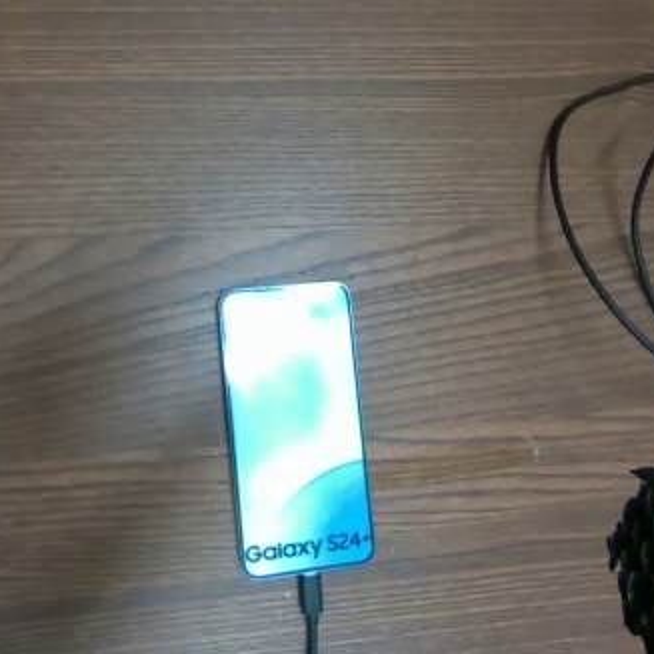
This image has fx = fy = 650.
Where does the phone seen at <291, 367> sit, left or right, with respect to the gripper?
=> right
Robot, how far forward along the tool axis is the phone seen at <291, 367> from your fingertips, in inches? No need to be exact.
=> 9
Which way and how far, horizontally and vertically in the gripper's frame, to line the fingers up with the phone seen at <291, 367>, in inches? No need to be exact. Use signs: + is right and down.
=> (1, 5)
